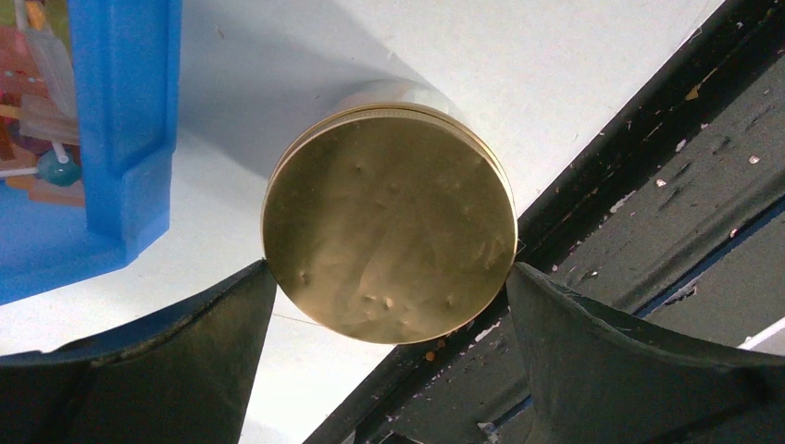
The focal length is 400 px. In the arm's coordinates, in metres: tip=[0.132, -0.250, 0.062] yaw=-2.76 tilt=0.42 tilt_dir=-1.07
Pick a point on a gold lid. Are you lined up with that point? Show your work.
Gold lid: pixel (389, 222)
Going straight down, the gripper lands at: (388, 270)
Error right in the picture ≈ 0.001 m
Error up in the picture ≈ 0.027 m
Picture right, in the arm's axes = (cos(yaw), sin(yaw)) = (cos(-2.76), sin(-2.76)) = (-0.928, -0.372)
Picture up, in the arm's axes = (-sin(yaw), cos(yaw)) = (0.372, -0.928)
Move = error right × picture right + error up × picture up = 0.001 × (-0.928, -0.372) + 0.027 × (0.372, -0.928) = (0.009, -0.025) m
Goal = tip + move = (0.132, -0.250) + (0.009, -0.025) = (0.141, -0.275) m
Length of the move = √(0.009² + (-0.025)²) = 0.027 m
Lined up (within 0.02 m)? 0.027 ≥ 0.02, so no
